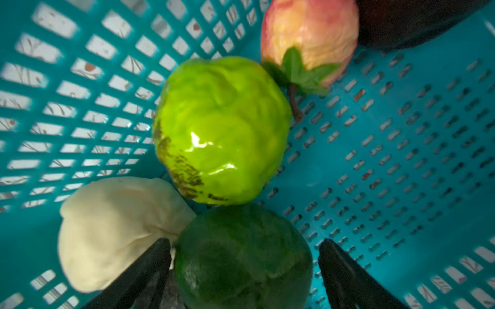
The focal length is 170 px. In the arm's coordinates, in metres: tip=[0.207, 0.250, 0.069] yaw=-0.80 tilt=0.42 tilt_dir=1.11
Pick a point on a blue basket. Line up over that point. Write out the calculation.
Blue basket: at (382, 181)
Going straight down, the gripper lands at: (244, 249)
Offset right in the image ≈ 0.096 m
Offset up in the image ≈ 0.027 m
Image right, in the arm's axes = (cos(yaw), sin(yaw)) = (cos(-0.80), sin(-0.80)) = (0.697, -0.717)
Image up, in the arm's axes = (-sin(yaw), cos(yaw)) = (0.717, 0.697)
Move = offset right · image right + offset up · image up = 0.096 · (0.697, -0.717) + 0.027 · (0.717, 0.697) = (0.086, -0.050) m
New position = tip + move = (0.207, 0.250) + (0.086, -0.050) = (0.293, 0.200) m
Length of the move = √(0.086² + (-0.050)²) = 0.099 m
Lined up before moving (within 0.02 m)? 0.099 ≥ 0.02, so no
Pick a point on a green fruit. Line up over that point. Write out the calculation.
Green fruit: at (222, 120)
Going straight down, the gripper lands at: (244, 249)
Offset right in the image ≈ -0.004 m
Offset up in the image ≈ 0.063 m
Image right, in the arm's axes = (cos(yaw), sin(yaw)) = (cos(-0.80), sin(-0.80)) = (0.697, -0.717)
Image up, in the arm's axes = (-sin(yaw), cos(yaw)) = (0.717, 0.697)
Move = offset right · image right + offset up · image up = -0.004 · (0.697, -0.717) + 0.063 · (0.717, 0.697) = (0.042, 0.047) m
New position = tip + move = (0.207, 0.250) + (0.042, 0.047) = (0.249, 0.297) m
Length of the move = √(0.042² + 0.047²) = 0.063 m
Lined up before moving (within 0.02 m)? 0.063 ≥ 0.02, so no
